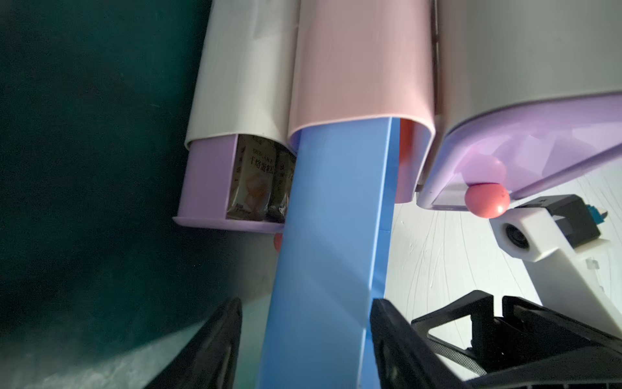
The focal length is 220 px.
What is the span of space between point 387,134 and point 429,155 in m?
0.05

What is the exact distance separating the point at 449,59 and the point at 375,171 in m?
0.06

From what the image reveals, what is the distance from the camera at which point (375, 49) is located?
0.09 m

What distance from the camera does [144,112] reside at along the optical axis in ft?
0.40

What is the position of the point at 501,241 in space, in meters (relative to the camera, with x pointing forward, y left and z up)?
(0.171, -0.152, -0.038)

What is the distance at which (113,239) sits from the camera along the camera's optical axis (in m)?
0.11

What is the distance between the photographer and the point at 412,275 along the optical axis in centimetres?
69.7

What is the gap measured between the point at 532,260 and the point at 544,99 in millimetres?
129

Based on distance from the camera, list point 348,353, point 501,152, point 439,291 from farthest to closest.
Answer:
point 439,291
point 501,152
point 348,353

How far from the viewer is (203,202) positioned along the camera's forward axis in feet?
0.37

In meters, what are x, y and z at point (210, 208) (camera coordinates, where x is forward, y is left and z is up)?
(0.110, 0.049, -0.009)

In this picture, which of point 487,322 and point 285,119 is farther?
point 487,322

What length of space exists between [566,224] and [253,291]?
24.5 cm

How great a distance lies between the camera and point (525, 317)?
173 millimetres

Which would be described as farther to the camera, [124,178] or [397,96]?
[124,178]

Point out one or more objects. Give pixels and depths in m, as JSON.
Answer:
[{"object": "part-open purple drawer", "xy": [205, 181], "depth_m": 0.114}]

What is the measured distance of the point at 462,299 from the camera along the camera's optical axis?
20.4cm

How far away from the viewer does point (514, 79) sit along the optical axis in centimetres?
7.8
